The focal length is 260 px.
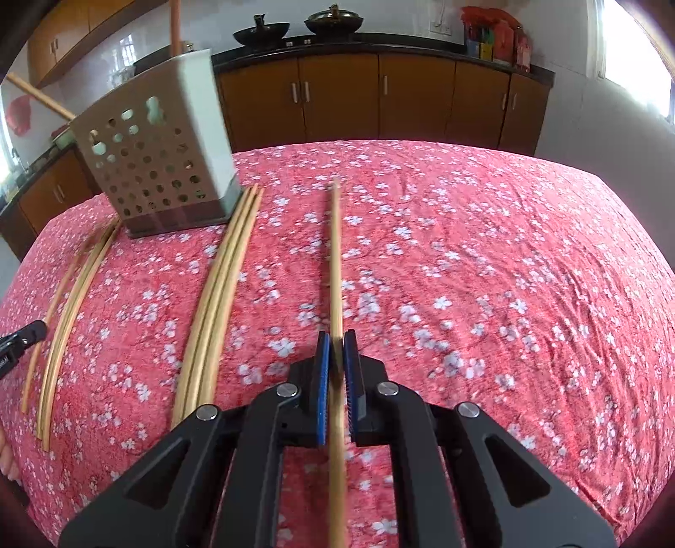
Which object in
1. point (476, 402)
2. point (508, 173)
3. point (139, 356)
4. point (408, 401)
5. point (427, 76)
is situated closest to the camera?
point (408, 401)

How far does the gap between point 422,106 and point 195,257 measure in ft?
4.532

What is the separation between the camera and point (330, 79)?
980mm

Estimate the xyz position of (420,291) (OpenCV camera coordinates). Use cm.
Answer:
(5.0, 1.0, 14.9)

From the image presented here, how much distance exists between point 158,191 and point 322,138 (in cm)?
123.2

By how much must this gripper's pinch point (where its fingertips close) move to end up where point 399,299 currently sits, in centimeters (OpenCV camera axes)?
(3.5, -2.2, 1.8)

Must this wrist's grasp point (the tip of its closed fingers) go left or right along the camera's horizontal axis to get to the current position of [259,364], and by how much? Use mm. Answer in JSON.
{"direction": "left", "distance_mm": 41}

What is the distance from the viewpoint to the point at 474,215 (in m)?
0.199

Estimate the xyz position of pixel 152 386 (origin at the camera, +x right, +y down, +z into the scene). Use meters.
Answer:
(-0.107, 0.066, 0.113)

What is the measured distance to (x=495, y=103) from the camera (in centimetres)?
104.4

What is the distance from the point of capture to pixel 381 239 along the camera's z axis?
182 millimetres

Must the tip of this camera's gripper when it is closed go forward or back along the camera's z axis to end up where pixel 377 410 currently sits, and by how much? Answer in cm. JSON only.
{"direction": "back", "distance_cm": 5.7}

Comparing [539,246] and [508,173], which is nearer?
[539,246]

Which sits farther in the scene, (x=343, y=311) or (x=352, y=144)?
(x=352, y=144)

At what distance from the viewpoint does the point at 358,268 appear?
16.4 cm

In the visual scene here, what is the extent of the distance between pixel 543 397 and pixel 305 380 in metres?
0.128

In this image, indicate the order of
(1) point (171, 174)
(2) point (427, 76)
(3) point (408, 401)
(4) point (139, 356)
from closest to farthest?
(3) point (408, 401), (4) point (139, 356), (1) point (171, 174), (2) point (427, 76)

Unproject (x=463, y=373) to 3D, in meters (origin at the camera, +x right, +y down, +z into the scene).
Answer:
(0.065, 0.051, 0.115)

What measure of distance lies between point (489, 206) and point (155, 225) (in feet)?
1.031

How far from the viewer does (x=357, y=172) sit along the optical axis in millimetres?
246

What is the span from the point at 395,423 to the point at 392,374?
5.6cm

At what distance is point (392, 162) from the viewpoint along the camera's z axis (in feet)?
0.851

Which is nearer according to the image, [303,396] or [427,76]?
[303,396]

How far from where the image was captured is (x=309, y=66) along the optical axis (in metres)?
0.916

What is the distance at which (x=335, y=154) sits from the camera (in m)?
0.275

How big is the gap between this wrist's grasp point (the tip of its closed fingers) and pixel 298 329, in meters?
0.024

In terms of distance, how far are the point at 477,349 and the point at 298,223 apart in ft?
0.499
